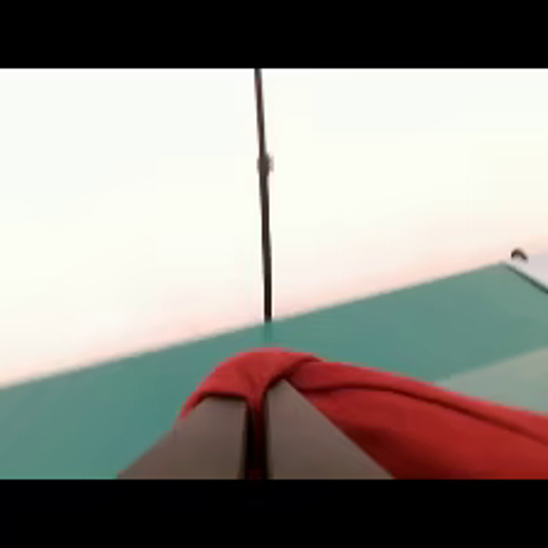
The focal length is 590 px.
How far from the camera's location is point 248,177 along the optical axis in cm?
89.4

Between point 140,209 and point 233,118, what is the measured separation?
0.19 m

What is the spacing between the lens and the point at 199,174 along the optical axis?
867 millimetres

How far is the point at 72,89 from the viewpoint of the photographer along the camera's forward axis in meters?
0.75

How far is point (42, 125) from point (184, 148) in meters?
0.19

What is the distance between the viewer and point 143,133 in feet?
2.66

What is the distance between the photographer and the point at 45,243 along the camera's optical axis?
848 mm

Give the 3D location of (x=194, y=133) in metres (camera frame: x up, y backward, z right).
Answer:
(0.213, -0.834, -0.086)

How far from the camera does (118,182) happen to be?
0.83m

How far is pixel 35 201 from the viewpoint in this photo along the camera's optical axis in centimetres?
81.3

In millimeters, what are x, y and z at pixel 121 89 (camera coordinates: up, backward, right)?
(256, -773, -177)

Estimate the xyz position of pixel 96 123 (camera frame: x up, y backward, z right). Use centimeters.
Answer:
(21.4, -78.5, -21.2)

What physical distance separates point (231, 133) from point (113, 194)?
0.19m

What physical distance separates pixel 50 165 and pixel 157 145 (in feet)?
0.48

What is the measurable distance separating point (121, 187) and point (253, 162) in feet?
0.65

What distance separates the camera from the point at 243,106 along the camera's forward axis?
2.742 ft

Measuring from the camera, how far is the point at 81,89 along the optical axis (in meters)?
0.76

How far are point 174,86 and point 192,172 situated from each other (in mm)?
125
